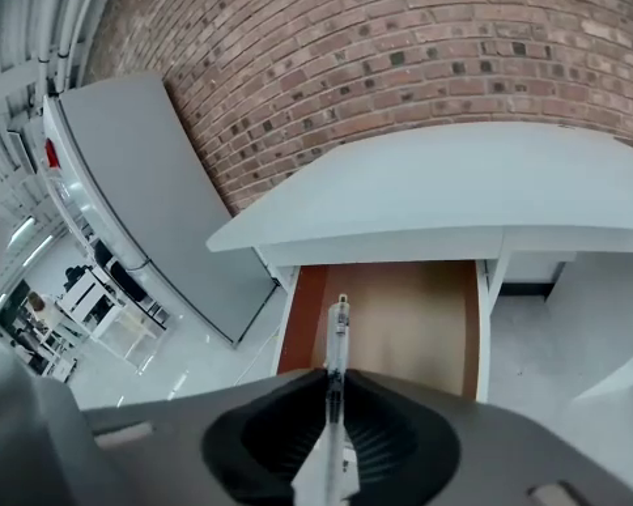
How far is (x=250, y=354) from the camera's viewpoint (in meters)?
1.01

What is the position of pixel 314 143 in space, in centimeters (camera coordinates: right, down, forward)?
(-1.3, -43.6, 73.9)

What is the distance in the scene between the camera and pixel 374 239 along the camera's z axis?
198 mm

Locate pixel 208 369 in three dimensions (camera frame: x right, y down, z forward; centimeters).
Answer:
(-68.1, 69.7, 102.2)

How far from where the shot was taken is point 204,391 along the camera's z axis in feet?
2.94

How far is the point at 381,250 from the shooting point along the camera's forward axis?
0.20m

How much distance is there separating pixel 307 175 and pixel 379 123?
430 mm

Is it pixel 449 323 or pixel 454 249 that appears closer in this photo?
pixel 454 249

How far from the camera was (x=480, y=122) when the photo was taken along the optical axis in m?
0.44

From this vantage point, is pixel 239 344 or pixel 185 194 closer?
pixel 185 194

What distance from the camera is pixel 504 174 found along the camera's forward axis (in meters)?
0.16

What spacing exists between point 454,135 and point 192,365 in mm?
1701

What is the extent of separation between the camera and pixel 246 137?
33.03 inches

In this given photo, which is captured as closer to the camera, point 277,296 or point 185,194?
point 185,194

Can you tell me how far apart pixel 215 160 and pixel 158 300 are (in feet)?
2.88

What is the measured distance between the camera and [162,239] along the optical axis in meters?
0.79

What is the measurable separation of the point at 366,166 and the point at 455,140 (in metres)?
0.22

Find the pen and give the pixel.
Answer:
[338, 328]
